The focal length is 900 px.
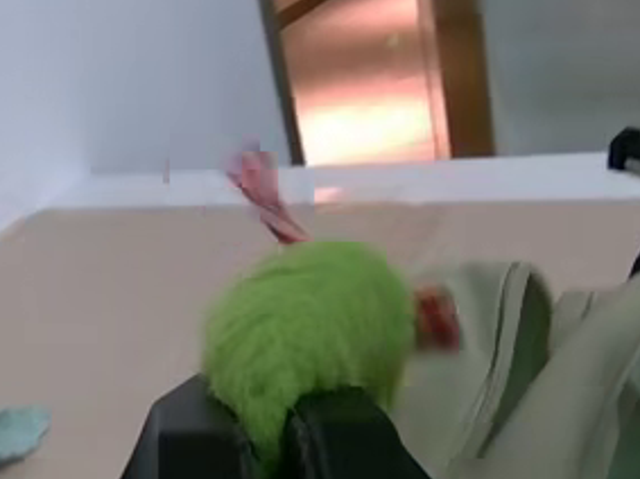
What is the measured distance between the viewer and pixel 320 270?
9.5 cm

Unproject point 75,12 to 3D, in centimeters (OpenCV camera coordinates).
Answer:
(-24.9, -23.3, 91.5)

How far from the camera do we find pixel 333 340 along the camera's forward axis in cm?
8.7

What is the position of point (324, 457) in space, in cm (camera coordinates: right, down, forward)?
(0.0, 1.8, 7.1)

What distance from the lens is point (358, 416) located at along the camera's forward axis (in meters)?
0.078

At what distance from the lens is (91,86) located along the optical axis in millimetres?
934

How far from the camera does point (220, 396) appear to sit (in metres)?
0.083

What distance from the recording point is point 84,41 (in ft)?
3.034

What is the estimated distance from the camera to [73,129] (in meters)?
0.905

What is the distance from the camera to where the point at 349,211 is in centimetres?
68.2

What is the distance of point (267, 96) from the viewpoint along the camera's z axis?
129.8 centimetres
